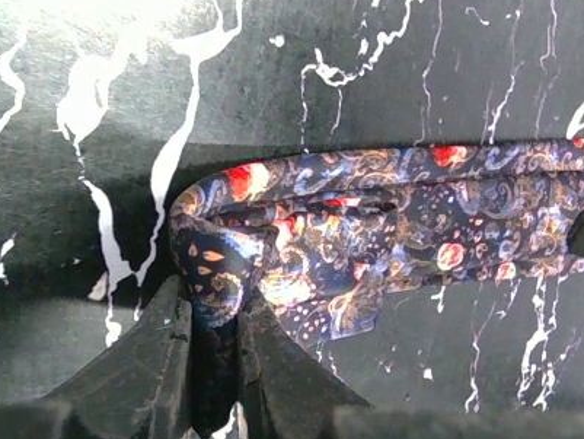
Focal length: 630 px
what depth is the spot at pixel (3,333) at
Reply in plain English.
Relative to the camera, the spot at pixel (3,333) sits at a depth of 0.148 meters.

0.07 meters — is the spot at pixel (137,352) closer than that to the camera? True or false?
false

What distance separates the spot at pixel (532,250) from the camera? Reply in plain English.
The spot at pixel (532,250) appears at a camera distance of 0.257 meters.

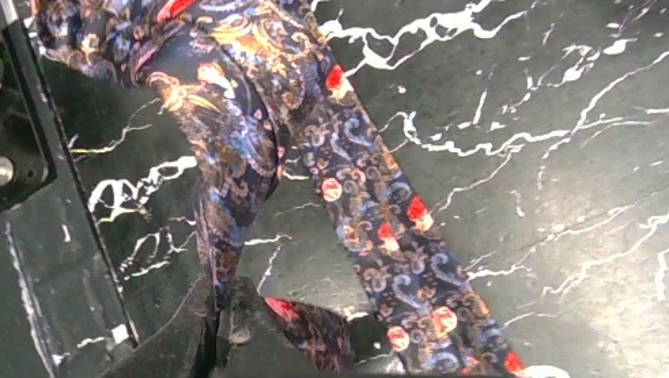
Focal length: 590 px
what depth is the spot at pixel (620,212) at
Reply in plain English.
Relative to the camera, the spot at pixel (620,212) sits at a depth of 0.295 meters.

0.2 meters — is the spot at pixel (4,373) closer than that to the camera? True or false?
false

What distance separates the spot at pixel (159,276) from the camera? Reply in plain English.
The spot at pixel (159,276) appears at a camera distance of 0.351 meters.

